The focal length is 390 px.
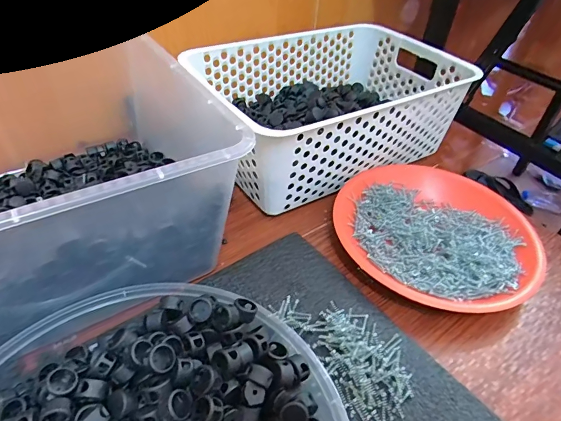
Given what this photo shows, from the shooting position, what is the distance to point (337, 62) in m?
0.56

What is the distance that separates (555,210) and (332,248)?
114.0 centimetres

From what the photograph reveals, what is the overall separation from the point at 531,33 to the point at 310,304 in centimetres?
122.0

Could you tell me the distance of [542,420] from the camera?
0.28 meters

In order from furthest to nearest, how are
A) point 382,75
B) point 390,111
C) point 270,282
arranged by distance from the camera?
1. point 382,75
2. point 390,111
3. point 270,282

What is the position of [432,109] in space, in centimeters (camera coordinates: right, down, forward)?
(16.8, -11.1, 43.0)

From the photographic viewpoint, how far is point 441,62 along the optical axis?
48.3 cm

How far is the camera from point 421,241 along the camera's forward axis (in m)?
0.38

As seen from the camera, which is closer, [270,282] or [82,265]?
[82,265]

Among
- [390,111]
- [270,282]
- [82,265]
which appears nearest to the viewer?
[82,265]

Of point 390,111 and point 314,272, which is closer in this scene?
point 314,272

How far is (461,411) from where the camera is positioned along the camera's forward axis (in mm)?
271

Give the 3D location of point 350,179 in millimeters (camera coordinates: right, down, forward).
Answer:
(78, -35, 435)

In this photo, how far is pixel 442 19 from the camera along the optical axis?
2.072 ft

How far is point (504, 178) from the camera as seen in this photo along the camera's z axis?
1.23 m

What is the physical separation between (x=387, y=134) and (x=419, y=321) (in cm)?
19.3

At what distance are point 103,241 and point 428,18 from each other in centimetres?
62.2

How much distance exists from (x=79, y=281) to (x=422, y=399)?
0.825 feet

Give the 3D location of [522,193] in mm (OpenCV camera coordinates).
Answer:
(765, -55, 1232)

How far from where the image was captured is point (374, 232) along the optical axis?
0.39 m

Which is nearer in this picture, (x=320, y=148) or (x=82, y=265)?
(x=82, y=265)

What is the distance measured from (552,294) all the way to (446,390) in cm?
17.3

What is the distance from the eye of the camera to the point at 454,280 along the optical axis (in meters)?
0.34
